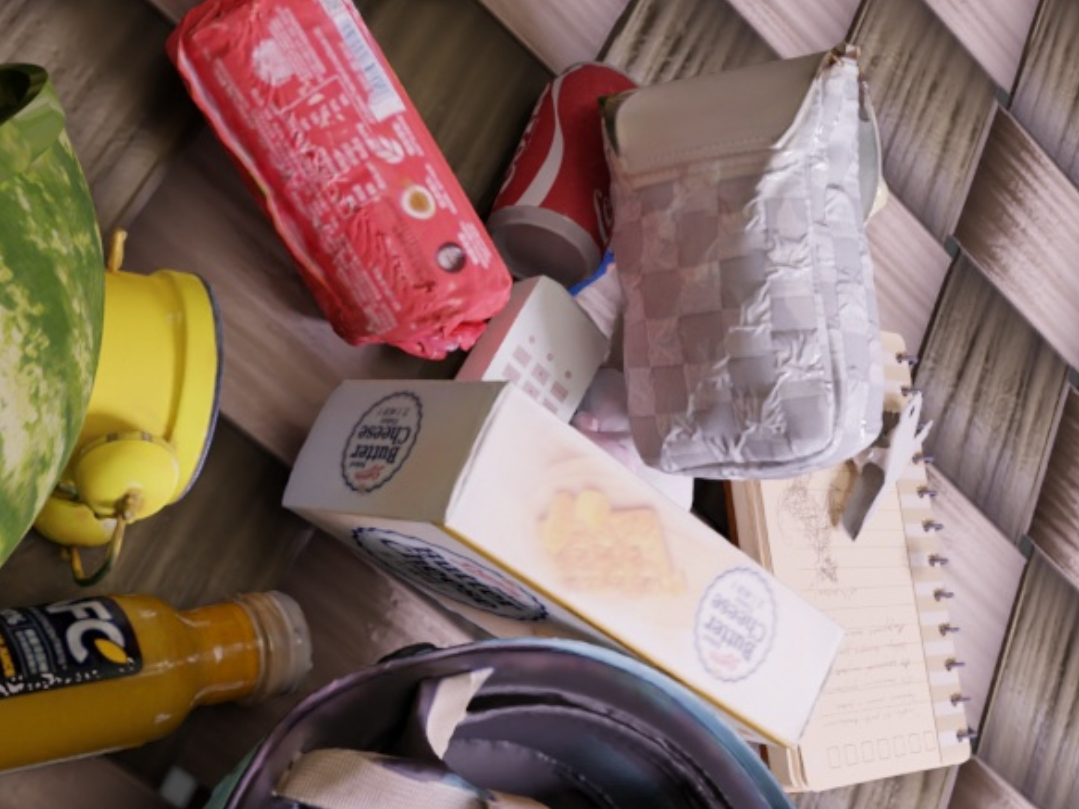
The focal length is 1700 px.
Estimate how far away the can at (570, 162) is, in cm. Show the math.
Opposite edges: (583, 63), (538, 276)
Physical size ≈ 9.7 cm
Size in pixels = √((583 - 538)² + (276 - 63)²) = 218 px
Distance from the camera = focal length × physical size / size in pixels = 1700 × 9.7 / 218 = 75.6 cm
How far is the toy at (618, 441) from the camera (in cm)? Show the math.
Opposite edges: (584, 395), (694, 481)
Physical size ≈ 6.3 cm
Size in pixels = √((694 - 584)² + (481 - 395)²) = 140 px
Distance from the camera = focal length × physical size / size in pixels = 1700 × 6.3 / 140 = 76.5 cm
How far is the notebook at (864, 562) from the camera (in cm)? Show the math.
Opposite edges: (882, 331), (952, 767)
Physical size ≈ 21.4 cm
Size in pixels = √((952 - 882)² + (767 - 331)²) = 442 px
Distance from the camera = focal length × physical size / size in pixels = 1700 × 21.4 / 442 = 82.3 cm
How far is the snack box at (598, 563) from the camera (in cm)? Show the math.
Opposite edges: (319, 411), (825, 683)
Physical size ≈ 22.2 cm
Size in pixels = √((825 - 319)² + (683 - 411)²) = 574 px
Distance from the camera = focal length × physical size / size in pixels = 1700 × 22.2 / 574 = 65.7 cm
